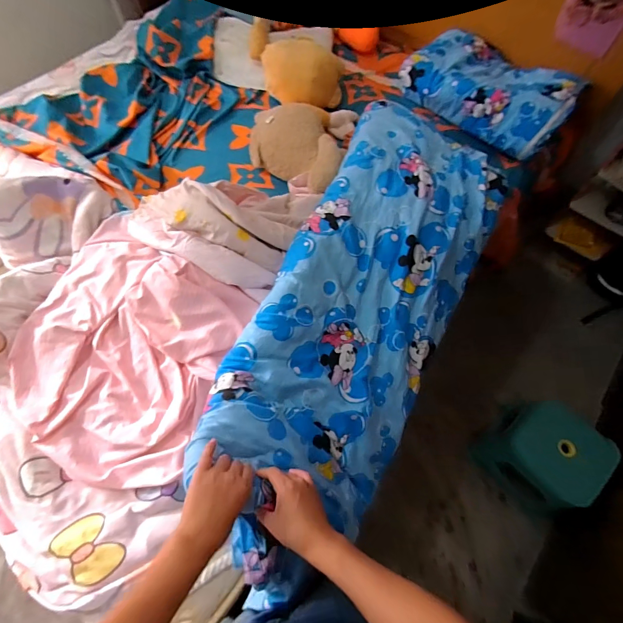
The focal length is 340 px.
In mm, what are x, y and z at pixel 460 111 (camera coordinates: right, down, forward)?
(534, -716, 1229)

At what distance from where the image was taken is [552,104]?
3.624ft

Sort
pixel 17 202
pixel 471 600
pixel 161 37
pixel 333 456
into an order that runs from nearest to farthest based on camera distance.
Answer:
pixel 333 456, pixel 17 202, pixel 471 600, pixel 161 37

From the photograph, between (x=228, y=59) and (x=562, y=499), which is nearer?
(x=562, y=499)

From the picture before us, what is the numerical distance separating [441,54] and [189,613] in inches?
70.66

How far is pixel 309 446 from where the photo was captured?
67.2 centimetres

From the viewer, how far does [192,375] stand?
79.0 cm

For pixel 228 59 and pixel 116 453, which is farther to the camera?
pixel 228 59

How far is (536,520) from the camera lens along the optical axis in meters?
1.200

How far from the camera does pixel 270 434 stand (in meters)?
0.610

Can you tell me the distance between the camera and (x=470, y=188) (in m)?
0.932

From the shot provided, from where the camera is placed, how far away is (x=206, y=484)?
42.2 cm

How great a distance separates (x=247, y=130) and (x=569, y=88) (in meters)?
1.117

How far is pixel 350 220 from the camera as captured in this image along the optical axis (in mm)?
853

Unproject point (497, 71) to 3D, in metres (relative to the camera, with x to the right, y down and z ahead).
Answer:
(0.698, -0.901, 1.289)

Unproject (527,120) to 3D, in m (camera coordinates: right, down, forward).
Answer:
(0.706, -0.625, 1.123)

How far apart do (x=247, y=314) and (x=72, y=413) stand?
44.3 cm

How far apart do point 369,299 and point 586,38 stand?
1.286 m

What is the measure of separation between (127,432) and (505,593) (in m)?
1.275

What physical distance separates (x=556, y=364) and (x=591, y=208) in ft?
2.269

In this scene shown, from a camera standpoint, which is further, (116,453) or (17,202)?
(17,202)

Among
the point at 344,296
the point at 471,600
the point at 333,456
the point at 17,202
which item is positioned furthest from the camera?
the point at 471,600

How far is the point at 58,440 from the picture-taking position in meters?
0.743
